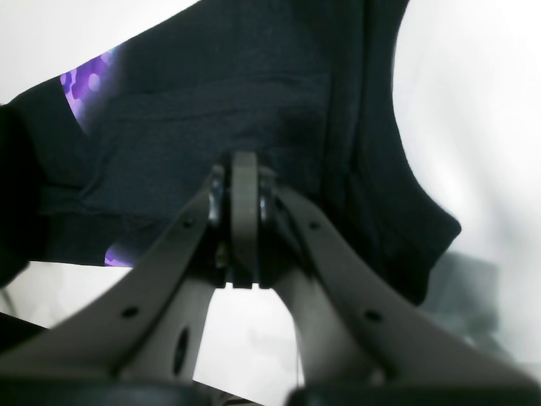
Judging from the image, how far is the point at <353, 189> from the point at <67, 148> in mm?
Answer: 270 millimetres
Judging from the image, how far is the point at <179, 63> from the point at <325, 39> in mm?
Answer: 108 millimetres
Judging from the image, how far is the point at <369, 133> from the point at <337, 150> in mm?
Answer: 20 millimetres
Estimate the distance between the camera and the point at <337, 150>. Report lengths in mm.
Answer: 182 millimetres
